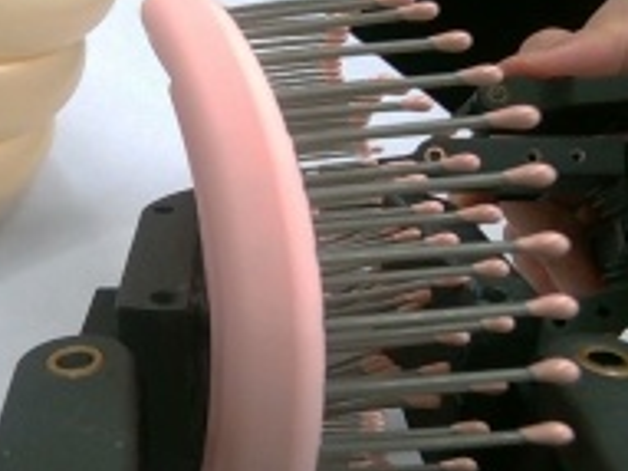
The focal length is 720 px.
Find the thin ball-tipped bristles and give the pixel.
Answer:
(448, 255)

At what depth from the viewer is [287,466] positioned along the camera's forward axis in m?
0.069

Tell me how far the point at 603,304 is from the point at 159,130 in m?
0.213

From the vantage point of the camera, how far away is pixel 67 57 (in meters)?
0.211

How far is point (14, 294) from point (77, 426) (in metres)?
0.173

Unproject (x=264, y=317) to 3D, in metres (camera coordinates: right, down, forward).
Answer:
(-0.005, 0.008, 0.068)

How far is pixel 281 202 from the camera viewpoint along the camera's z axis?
7.0cm

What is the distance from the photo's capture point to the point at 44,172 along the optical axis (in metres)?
0.264

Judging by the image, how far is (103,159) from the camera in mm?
288

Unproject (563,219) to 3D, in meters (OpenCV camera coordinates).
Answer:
(0.067, -0.004, 0.205)

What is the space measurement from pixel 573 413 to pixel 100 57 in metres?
0.314

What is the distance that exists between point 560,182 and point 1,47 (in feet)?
0.482

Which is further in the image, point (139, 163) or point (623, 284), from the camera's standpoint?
point (139, 163)

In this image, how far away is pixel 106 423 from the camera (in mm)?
64

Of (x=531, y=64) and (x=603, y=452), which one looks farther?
(x=531, y=64)

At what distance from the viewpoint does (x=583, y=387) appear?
0.076 meters

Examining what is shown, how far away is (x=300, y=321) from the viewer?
68 millimetres

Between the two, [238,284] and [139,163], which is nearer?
[238,284]
